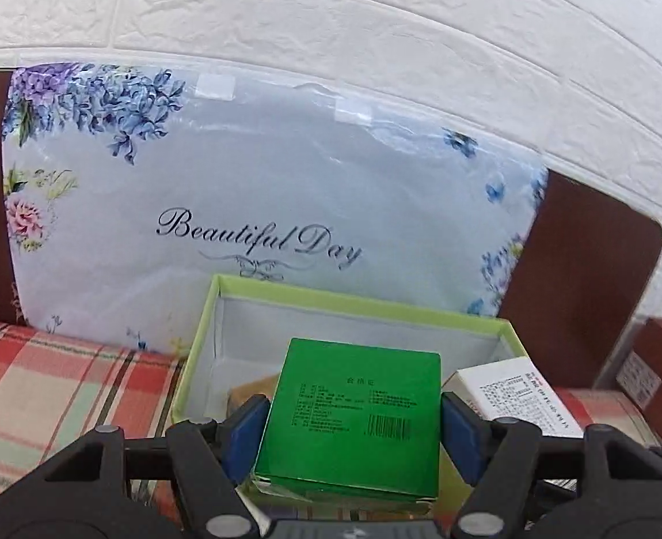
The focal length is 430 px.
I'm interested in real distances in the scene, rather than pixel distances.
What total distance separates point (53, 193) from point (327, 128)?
23.8 cm

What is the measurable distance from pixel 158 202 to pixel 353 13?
21.7 centimetres

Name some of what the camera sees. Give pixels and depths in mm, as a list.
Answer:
- open light-green storage box (199, 345): 277 mm
- plaid cloth (15, 397): 279 mm
- green box (354, 420): 124 mm

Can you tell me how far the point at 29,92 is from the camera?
270mm

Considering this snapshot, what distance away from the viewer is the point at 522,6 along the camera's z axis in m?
0.298

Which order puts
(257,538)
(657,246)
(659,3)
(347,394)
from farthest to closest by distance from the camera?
(657,246), (659,3), (347,394), (257,538)

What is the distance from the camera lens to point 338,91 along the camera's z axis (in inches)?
12.75

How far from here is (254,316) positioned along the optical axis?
372 mm

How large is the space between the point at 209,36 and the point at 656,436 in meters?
0.651

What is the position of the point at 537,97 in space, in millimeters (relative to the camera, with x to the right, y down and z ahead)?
(187, -162, 338)

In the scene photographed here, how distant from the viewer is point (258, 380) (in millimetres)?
371

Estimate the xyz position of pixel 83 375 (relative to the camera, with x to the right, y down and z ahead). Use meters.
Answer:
(-0.223, 0.090, 0.328)

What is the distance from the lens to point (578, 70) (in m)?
0.326

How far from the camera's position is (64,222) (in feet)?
1.051

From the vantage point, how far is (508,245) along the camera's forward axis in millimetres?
378

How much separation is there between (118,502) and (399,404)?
9.0 cm

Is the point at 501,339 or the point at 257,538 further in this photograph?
the point at 501,339

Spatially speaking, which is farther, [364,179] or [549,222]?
[549,222]
